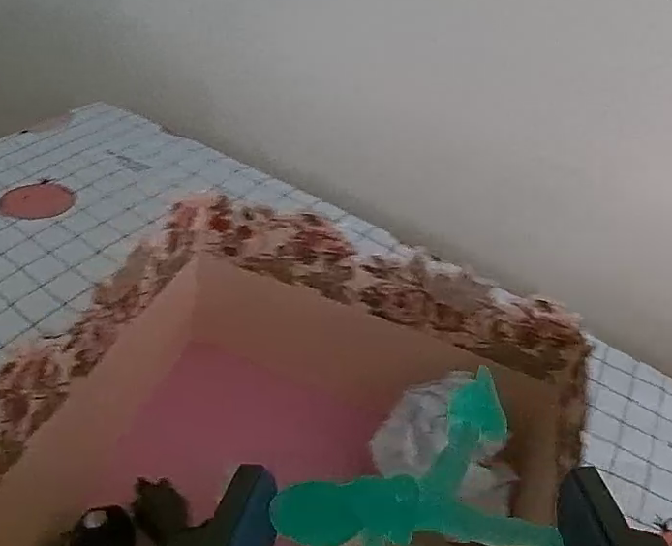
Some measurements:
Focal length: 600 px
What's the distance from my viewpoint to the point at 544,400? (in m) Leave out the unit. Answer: 0.282
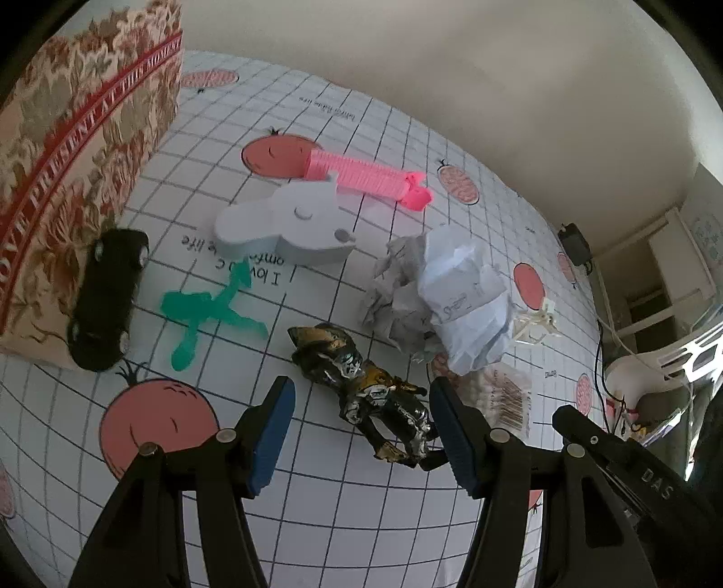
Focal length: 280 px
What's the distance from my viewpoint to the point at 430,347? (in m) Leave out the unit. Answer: 0.124
